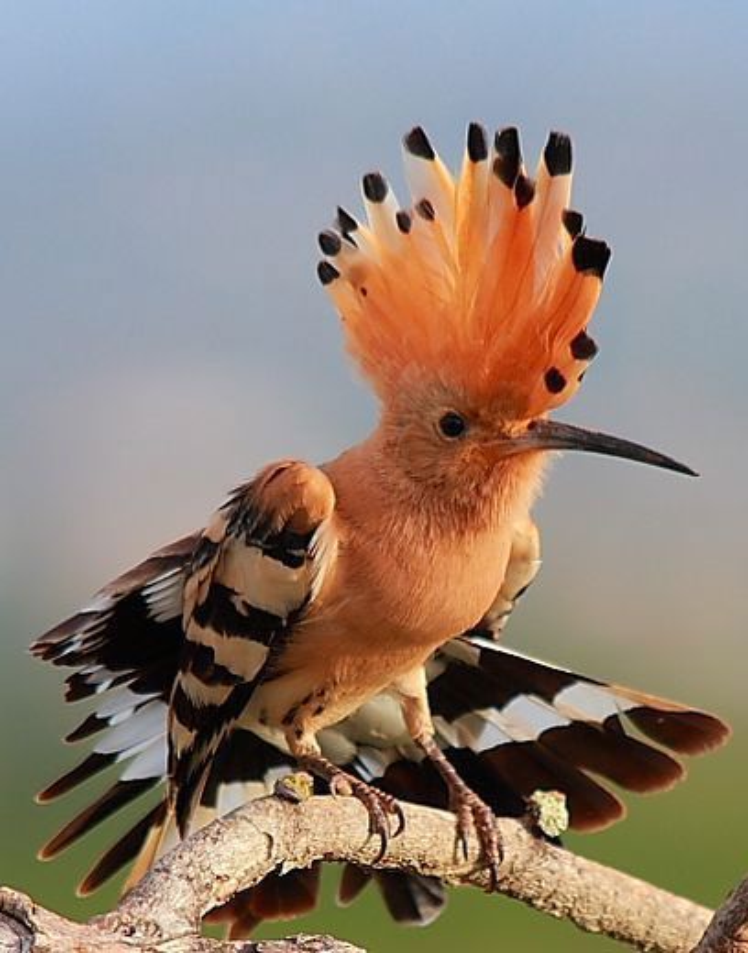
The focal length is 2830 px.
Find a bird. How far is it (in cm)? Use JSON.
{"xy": [384, 563], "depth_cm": 72.6}
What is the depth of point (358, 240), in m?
0.731
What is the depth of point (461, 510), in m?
0.731
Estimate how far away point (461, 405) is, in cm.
72.4
